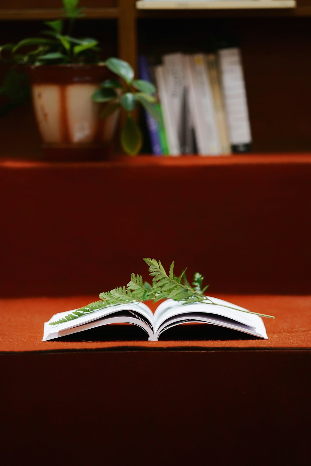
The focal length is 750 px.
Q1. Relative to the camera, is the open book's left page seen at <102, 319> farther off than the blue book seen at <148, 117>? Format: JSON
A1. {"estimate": false}

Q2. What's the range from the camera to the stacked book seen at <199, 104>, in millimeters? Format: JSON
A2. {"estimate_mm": 1395}

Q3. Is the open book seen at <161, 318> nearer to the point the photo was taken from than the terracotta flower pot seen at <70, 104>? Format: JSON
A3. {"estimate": true}

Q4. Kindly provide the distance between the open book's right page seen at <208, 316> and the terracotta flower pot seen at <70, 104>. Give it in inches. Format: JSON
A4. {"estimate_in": 18.8}

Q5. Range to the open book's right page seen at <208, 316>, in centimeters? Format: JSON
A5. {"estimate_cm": 100.0}

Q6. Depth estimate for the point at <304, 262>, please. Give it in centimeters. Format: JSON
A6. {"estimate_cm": 129.5}

